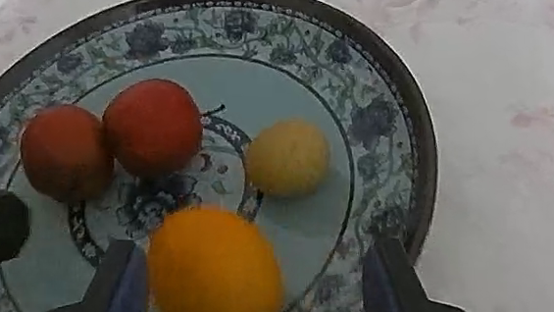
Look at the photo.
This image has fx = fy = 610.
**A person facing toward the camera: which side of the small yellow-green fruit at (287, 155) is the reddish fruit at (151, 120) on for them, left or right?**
right

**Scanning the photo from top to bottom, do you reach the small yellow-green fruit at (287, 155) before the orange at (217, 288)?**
yes

